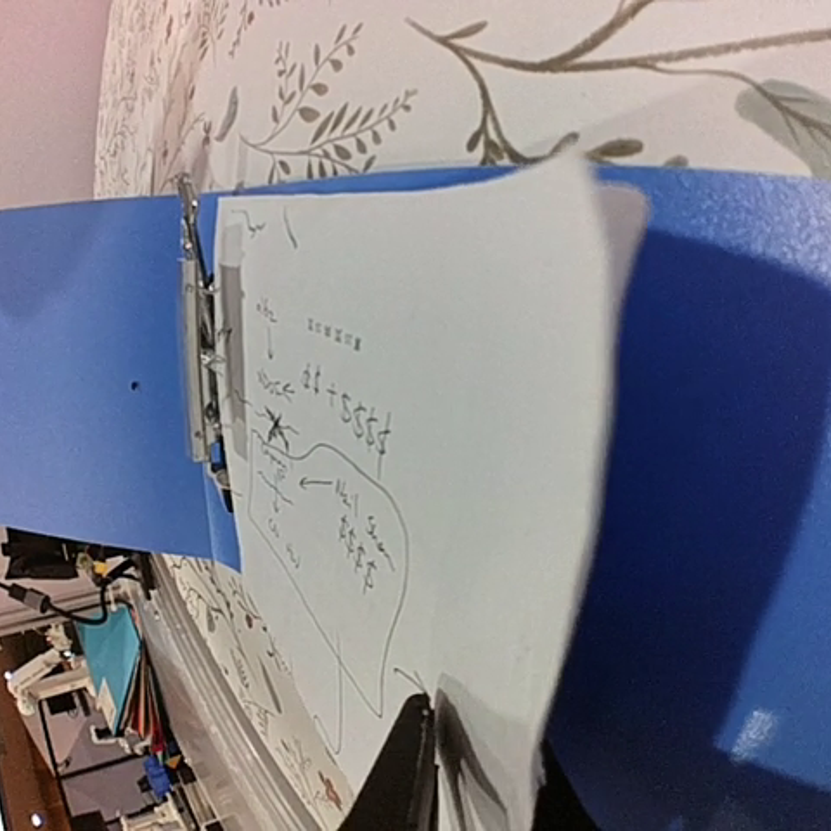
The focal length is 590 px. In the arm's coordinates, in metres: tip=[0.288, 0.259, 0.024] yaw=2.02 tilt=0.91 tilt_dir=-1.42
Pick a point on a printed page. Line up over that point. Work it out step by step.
Printed page: at (421, 338)
Where the gripper would land: (530, 680)
Error right in the image ≈ -0.024 m
Error up in the image ≈ 0.063 m
Image right, in the arm's axes = (cos(yaw), sin(yaw)) = (cos(2.02), sin(2.02)) = (-0.434, 0.901)
Image up, in the arm's axes = (-sin(yaw), cos(yaw)) = (-0.901, -0.434)
Move = error right * image right + error up * image up = -0.024 * (-0.434, 0.901) + 0.063 * (-0.901, -0.434) = (-0.046, -0.049) m
Target = tip + move = (0.288, 0.259) + (-0.046, -0.049) = (0.242, 0.210) m
Length of the move = sqrt((-0.046)^2 + (-0.049)^2) = 0.067 m
Lined up before the move (within 0.02 m)? 0.067 >= 0.02, so no
